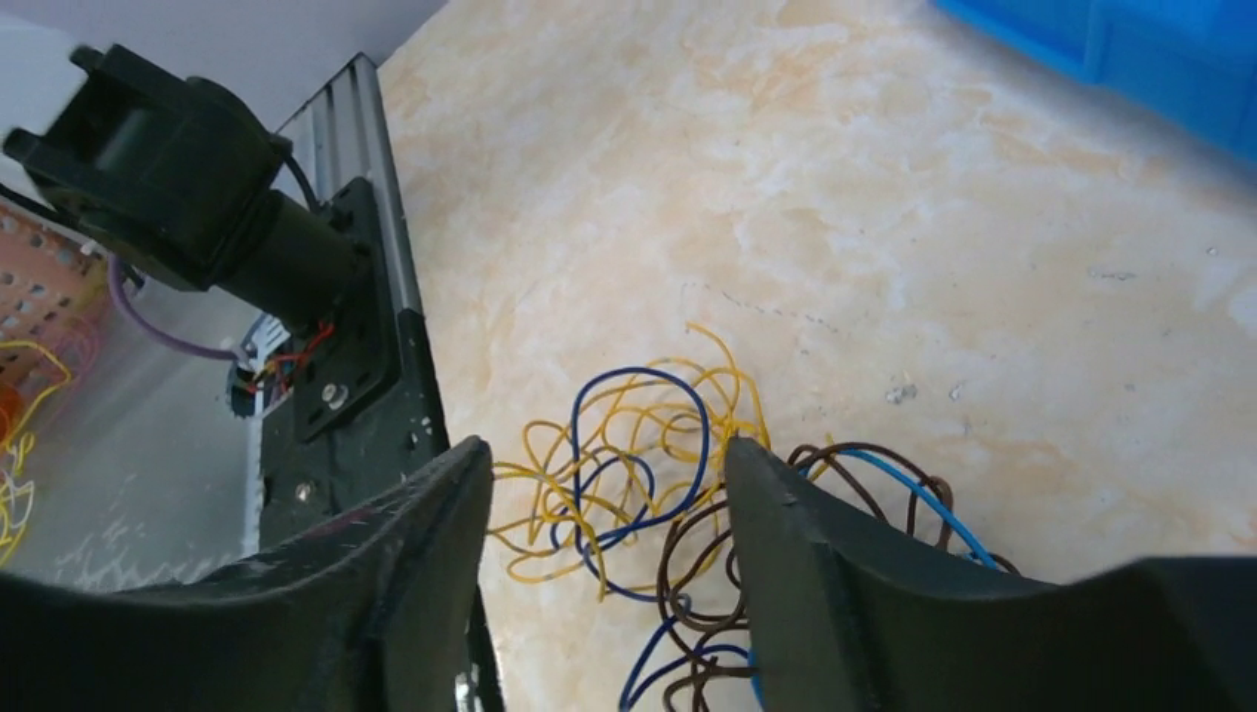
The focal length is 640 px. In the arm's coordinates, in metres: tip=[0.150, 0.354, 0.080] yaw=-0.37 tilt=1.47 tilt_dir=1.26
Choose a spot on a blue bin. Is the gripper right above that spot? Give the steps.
Blue bin: pixel (1167, 51)
Where the gripper would land: (728, 533)
Gap right in the picture ≈ 0.139 m
Gap up in the picture ≈ 0.078 m
Picture right, in the arm's axes = (cos(yaw), sin(yaw)) = (cos(-0.37), sin(-0.37)) = (0.932, -0.362)
Picture up, in the arm's axes = (-sin(yaw), cos(yaw)) = (0.362, 0.932)
Move = gap right × picture right + gap up × picture up = 0.139 × (0.932, -0.362) + 0.078 × (0.362, 0.932) = (0.158, 0.022) m
New position = tip + move = (0.150, 0.354) + (0.158, 0.022) = (0.308, 0.376) m
Length of the move = √(0.158² + 0.022²) = 0.160 m
Lined up (within 0.02 m)? 0.160 ≥ 0.02, so no
